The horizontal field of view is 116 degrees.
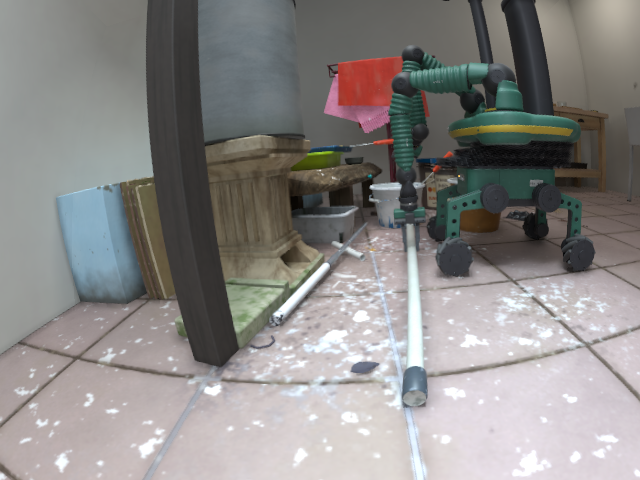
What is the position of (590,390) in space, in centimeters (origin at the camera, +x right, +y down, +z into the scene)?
(45.9, 25.5, 35.2)

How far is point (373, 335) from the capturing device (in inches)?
26.11

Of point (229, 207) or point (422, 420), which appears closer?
point (422, 420)

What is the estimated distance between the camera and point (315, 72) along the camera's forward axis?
3.04 metres

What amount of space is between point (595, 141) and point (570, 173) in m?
1.05

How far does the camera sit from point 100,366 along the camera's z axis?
22.21 inches

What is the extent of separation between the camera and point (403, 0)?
2724 mm

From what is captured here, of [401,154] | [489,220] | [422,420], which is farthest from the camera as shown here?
[489,220]

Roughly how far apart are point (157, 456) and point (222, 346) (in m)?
0.27

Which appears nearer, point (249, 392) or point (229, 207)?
point (249, 392)

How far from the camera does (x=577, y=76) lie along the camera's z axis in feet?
8.78

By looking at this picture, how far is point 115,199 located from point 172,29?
649mm

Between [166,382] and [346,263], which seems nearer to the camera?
[166,382]

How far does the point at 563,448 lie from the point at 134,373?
2.562 feet

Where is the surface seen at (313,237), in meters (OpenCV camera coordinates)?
(-0.030, -0.012, 1.462)

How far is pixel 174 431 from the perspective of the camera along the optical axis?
0.41 meters

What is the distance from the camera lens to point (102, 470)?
299mm

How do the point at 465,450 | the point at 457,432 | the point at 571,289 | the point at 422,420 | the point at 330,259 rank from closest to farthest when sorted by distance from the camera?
the point at 465,450 → the point at 457,432 → the point at 422,420 → the point at 571,289 → the point at 330,259

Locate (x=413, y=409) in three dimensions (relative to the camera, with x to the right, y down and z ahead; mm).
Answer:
(146, 265, 430)

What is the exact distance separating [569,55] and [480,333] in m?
4.29

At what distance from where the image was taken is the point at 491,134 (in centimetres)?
76.5

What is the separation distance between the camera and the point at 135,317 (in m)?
0.82

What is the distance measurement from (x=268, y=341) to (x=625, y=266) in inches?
48.16
